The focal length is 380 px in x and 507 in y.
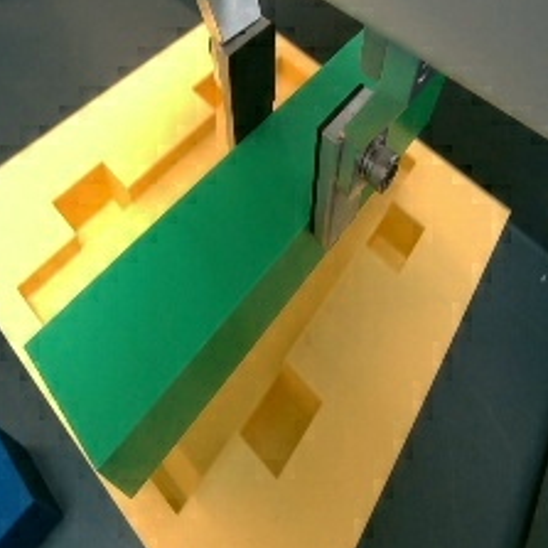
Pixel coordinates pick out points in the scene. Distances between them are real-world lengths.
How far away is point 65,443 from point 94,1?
1.062ft

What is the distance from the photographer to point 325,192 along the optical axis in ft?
0.38

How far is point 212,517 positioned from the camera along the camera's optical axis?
0.491 feet

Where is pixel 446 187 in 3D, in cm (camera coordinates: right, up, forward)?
(10.5, 4.0, 23.5)

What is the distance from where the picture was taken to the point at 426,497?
0.21 meters

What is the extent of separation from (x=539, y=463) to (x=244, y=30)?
0.24m

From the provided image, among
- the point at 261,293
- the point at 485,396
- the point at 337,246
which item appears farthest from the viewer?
the point at 485,396

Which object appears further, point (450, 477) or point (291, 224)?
point (450, 477)

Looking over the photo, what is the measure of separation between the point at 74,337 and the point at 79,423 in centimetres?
1.9

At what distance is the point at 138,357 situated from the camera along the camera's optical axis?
0.11 m

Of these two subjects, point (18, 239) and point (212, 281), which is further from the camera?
point (18, 239)

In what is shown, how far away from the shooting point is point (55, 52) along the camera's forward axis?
1.089ft

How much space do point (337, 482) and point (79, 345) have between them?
0.357 ft

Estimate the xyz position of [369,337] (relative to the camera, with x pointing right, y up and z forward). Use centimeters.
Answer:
(4.7, -2.3, 18.8)

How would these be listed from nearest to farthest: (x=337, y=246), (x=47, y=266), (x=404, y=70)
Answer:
(x=404, y=70) < (x=47, y=266) < (x=337, y=246)

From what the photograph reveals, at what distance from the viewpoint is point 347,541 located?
0.15 metres

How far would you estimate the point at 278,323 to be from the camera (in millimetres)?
196

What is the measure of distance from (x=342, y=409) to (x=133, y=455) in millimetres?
97

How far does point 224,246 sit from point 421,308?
0.12 m

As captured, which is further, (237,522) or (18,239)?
(18,239)

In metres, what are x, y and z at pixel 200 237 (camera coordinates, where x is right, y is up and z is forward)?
(-0.024, 0.009, 0.125)

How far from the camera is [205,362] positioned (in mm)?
114

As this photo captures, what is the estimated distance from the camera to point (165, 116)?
0.775 ft
